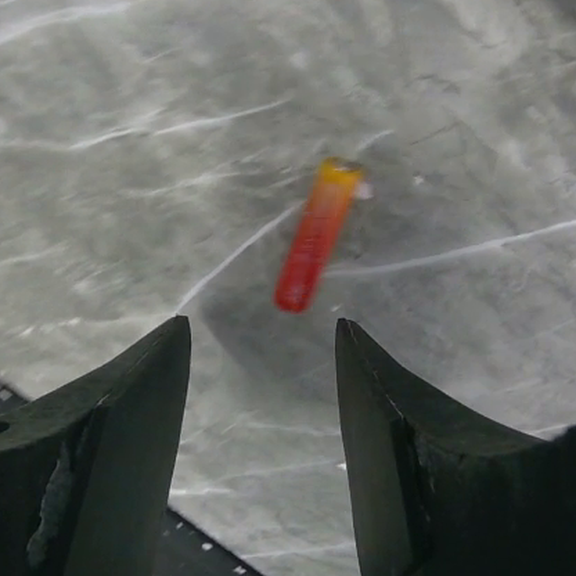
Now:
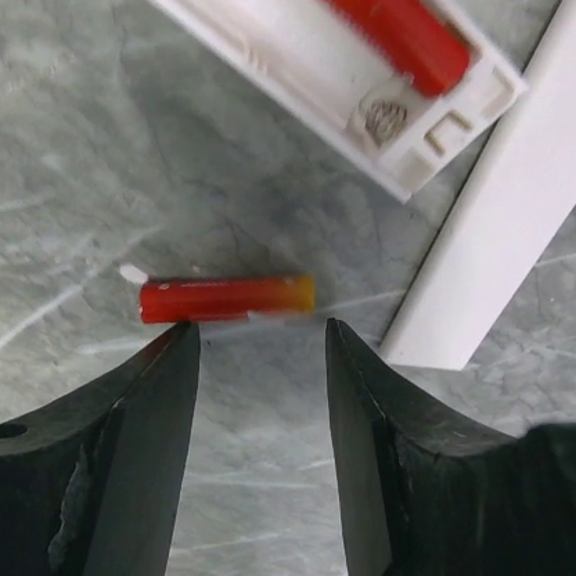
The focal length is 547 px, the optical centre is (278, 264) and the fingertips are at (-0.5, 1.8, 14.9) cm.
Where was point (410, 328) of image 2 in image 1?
out of view
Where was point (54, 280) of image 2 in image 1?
[280, 194]
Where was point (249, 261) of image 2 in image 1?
[475, 169]
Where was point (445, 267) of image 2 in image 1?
out of view
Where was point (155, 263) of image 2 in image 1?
[381, 174]
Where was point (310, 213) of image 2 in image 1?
[542, 110]
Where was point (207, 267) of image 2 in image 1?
[431, 177]
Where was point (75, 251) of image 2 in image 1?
[304, 160]
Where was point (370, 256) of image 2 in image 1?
out of view
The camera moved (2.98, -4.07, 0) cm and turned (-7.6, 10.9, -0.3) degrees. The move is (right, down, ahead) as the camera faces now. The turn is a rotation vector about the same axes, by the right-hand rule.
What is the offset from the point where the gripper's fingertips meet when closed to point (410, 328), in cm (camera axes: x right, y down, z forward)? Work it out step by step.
Match in image 1: out of view, so can't triangulate
Depth by eye ≈ 15.2 cm
Right of the camera = (x - centre x) * depth / focal length = (410 - 278) * 15.2 / 547 = 3.7 cm
Down from the camera = (y - centre y) * depth / focal length = (328 - 264) * 15.2 / 547 = 1.8 cm
Offset = (right, down, depth) - fingertips = (3.7, 1.8, 15.2) - (-0.5, 1.8, 14.9) = (4.2, 0.0, 0.3) cm
If I closed now, would that point be between the fingertips? maybe
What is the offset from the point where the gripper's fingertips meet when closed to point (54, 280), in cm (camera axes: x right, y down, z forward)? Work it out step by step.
Match in image 1: (280, 194)
Lens distortion: small
With the camera's turn undone = (280, 194) rotated by (7.6, -10.9, 0.3) degrees = (174, 116)
Shift in y = 116 - 280 = -164 px
Pixels from centre = 116 - 264 = -148 px
Depth = (focal length * move down - pixels from centre * move ahead) / shift = (547 * (-4.07) - (-148) * 0) / (-164) = (-2226.29 - 0) / (-164) = -2226.29 / (-164) = 13.6 cm
Right of the camera = (x - centre x) * depth / focal length = (54 - 278) * 13.6 / 547 = -5.6 cm
Down from the camera = (y - centre y) * depth / focal length = (280 - 264) * 13.6 / 547 = 0.4 cm
Offset = (right, down, depth) - fingertips = (-5.6, 0.4, 13.6) - (-0.5, 1.8, 14.9) = (-5.1, -1.4, -1.3) cm
If I closed now, would that point be between the fingertips? no
